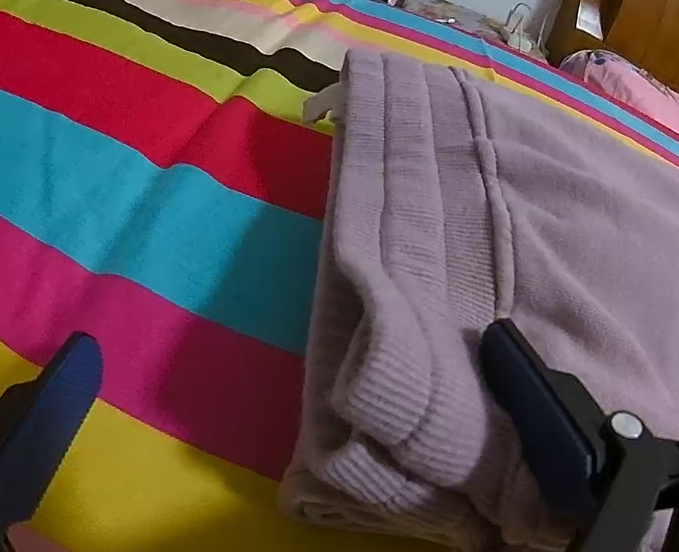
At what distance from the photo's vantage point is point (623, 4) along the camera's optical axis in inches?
43.26

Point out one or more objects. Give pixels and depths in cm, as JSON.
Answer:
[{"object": "striped blanket", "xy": [56, 166], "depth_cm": 17.6}]

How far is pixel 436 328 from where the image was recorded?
115 millimetres

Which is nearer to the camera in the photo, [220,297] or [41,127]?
[220,297]

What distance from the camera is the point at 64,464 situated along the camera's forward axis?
4.31 inches

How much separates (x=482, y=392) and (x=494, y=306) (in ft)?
0.112

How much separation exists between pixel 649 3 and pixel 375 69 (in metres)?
1.584

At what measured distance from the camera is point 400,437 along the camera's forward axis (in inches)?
3.64

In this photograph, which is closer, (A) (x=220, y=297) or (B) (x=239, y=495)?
(B) (x=239, y=495)

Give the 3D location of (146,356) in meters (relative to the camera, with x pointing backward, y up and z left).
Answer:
(-0.139, -0.028, 0.062)

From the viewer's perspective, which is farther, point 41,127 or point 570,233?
point 41,127

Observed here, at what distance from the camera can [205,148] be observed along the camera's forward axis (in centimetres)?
20.9

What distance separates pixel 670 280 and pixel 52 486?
23.4 centimetres

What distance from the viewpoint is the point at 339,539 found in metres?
0.119

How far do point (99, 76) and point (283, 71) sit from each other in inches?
4.70

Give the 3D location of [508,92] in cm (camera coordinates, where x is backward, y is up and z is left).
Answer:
(-20.2, 8.7, -8.6)

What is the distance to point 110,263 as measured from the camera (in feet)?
0.518

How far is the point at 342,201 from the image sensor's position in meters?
0.141
